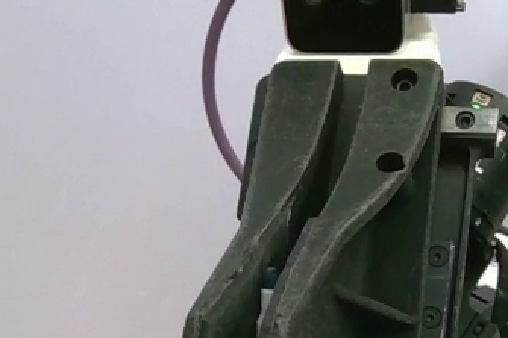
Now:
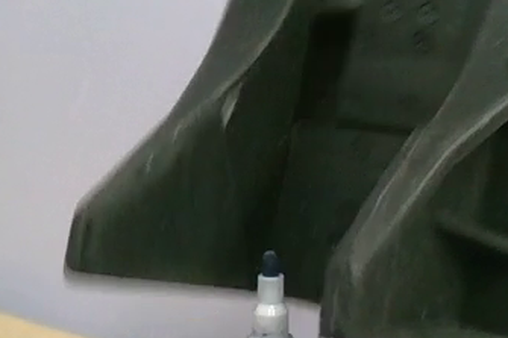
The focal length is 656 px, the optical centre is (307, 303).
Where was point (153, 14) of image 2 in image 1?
[128, 129]
